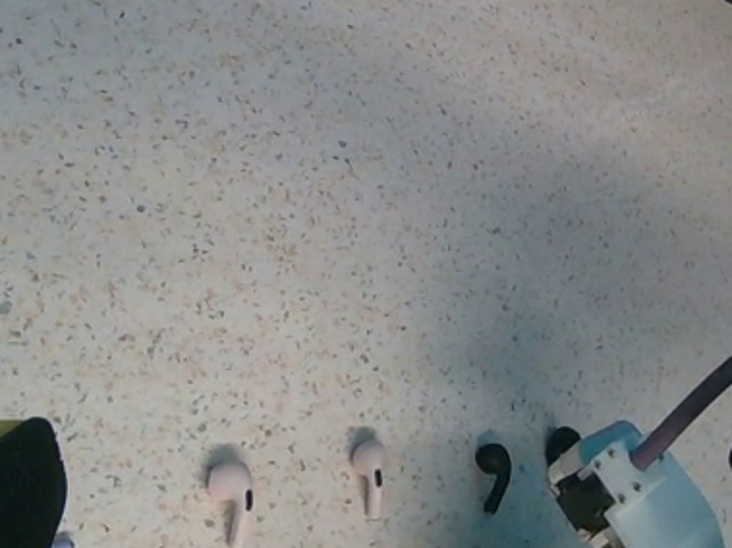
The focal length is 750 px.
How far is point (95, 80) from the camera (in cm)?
30.6
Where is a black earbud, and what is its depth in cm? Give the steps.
Location: (491, 475)
Endpoints: (493, 442), (493, 514)
Apparent size = 514 - 442 = 72 px
Real size ≈ 3.3 cm
Depth = focal length × real size / apparent size = 750 × 3.3 / 72 = 34.4 cm
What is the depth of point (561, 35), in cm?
53.2
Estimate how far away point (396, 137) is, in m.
0.403
